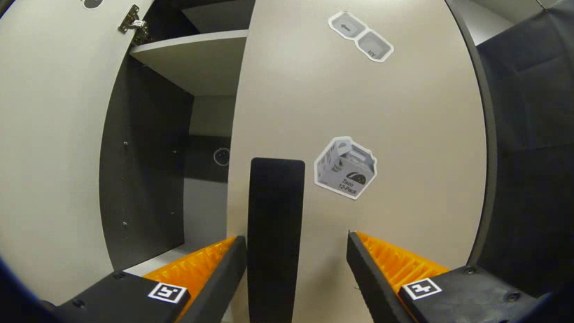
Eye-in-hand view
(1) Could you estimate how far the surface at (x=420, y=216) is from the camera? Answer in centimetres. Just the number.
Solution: 15.4
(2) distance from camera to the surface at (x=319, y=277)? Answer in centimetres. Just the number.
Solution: 15.5
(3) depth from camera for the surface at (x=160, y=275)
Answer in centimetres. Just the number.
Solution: 8.6
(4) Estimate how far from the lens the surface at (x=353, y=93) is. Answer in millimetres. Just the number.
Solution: 157
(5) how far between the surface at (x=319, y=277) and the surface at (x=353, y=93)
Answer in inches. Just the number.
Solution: 6.5
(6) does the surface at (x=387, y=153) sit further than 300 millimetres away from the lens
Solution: No.
